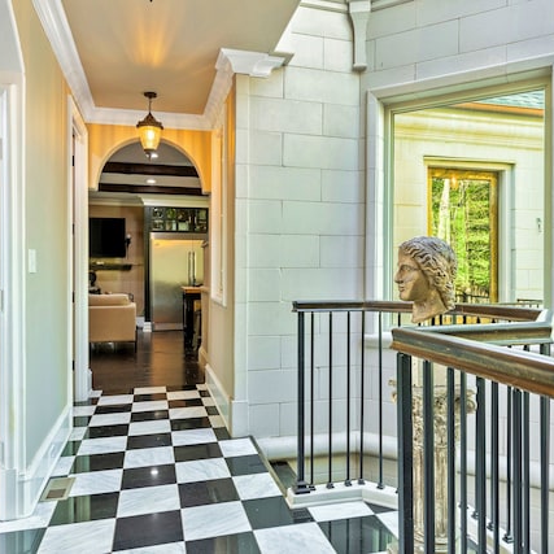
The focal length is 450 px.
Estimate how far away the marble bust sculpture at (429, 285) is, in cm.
175.0
